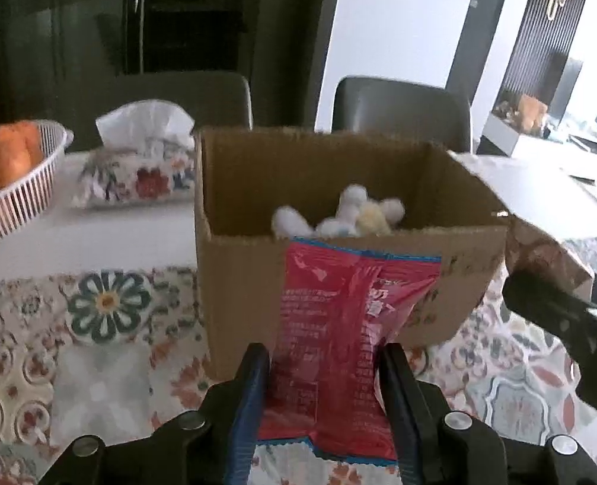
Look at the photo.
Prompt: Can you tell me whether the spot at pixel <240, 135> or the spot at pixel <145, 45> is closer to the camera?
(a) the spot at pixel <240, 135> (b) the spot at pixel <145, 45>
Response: (a)

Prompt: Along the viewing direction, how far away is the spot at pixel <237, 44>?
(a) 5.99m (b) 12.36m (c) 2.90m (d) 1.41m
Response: (d)

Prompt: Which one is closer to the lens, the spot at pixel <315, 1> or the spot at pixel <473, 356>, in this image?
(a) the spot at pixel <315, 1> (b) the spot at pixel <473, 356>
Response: (b)

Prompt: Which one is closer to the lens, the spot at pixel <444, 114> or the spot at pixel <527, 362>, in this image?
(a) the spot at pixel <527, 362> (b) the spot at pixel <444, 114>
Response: (a)

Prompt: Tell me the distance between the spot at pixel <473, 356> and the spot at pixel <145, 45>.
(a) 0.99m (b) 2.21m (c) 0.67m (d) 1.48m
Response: (d)

